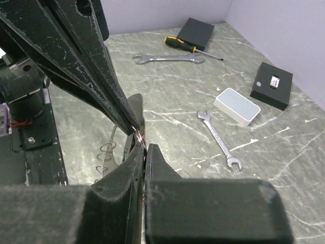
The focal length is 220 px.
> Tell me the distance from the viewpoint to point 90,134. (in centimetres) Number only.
47.2
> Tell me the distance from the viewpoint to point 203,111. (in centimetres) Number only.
56.5
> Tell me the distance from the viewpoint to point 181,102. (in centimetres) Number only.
57.4
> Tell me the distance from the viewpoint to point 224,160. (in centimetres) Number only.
48.7
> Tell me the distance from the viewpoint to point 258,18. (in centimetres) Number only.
77.1
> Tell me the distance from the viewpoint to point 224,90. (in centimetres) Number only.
63.0
